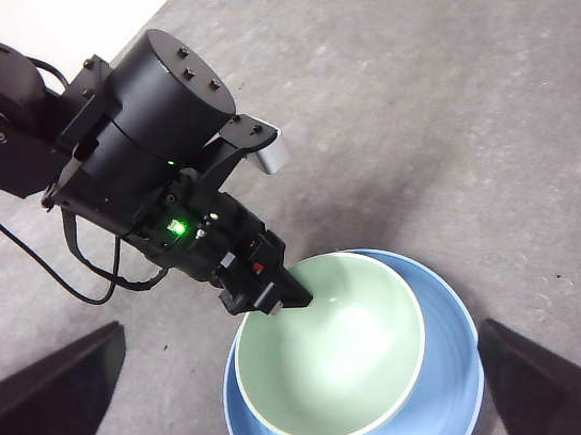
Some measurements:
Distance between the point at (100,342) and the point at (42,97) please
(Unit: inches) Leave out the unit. 7.9
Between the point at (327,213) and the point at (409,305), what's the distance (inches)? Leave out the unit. 6.5
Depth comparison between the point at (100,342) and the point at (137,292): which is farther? point at (137,292)
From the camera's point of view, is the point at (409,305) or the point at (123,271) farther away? point at (123,271)
